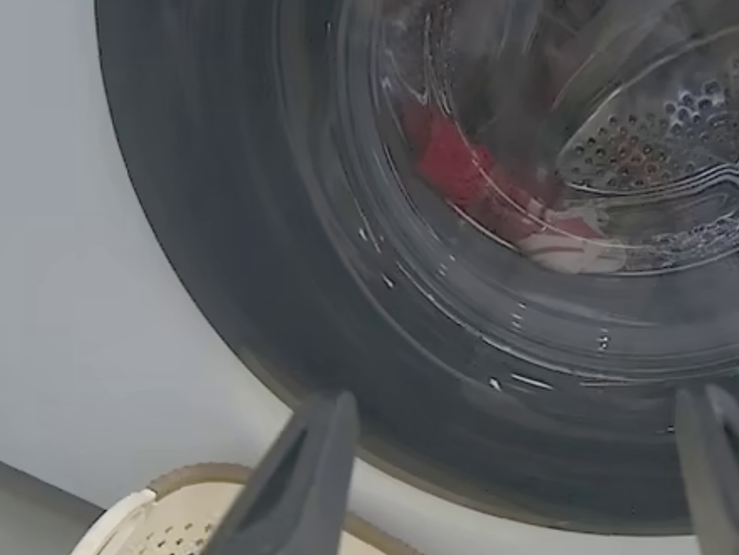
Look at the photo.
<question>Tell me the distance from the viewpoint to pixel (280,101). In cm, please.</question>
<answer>39.2</answer>
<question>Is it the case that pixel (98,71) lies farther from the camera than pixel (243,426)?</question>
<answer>no</answer>
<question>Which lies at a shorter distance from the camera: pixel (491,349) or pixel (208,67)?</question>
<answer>pixel (208,67)</answer>
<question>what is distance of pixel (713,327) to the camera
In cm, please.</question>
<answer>41.3</answer>
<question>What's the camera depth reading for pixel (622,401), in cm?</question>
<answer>42.0</answer>
